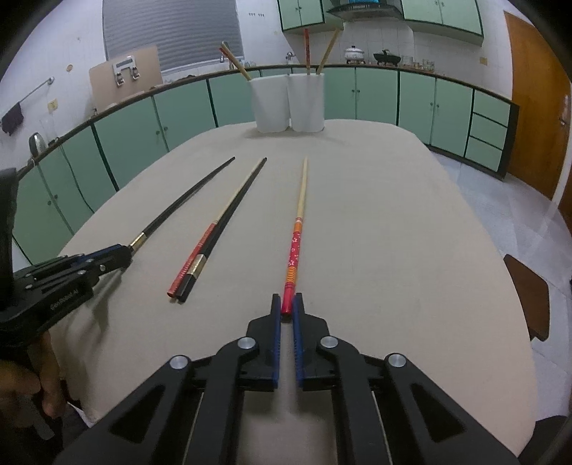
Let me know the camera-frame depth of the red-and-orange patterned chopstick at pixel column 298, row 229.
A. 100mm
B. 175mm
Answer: B
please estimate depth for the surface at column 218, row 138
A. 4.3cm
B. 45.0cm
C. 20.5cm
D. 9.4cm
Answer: B
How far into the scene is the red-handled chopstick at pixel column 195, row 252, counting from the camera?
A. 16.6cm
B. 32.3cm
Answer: A
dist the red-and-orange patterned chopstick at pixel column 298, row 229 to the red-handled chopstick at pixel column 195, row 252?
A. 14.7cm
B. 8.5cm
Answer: B
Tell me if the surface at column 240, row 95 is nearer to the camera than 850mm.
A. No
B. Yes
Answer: A
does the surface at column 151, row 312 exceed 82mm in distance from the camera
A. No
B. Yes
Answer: B
